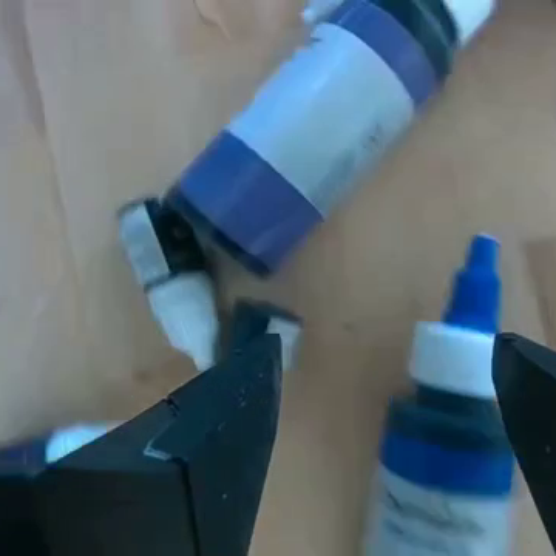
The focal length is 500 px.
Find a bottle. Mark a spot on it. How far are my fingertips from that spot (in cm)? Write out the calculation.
Where the fingertips would meet: pixel (400, 362), depth ≈ 10.9 cm
Bottle: pixel (300, 145), depth ≈ 12.9 cm
Forward = object depth − fingertip depth = 12.9 − 10.9 = 2.0 cm
Right of the fingertips ≈ -2.4 cm
Down from the fingertips ≈ -5.2 cm
Straight-line distance = √(forward² + right² + down²) = √(2.0² + (-2.4)² + (-5.2)²) = 6.1 cm
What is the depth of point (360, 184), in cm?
14.9
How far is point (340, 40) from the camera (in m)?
0.133
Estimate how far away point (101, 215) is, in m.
0.148
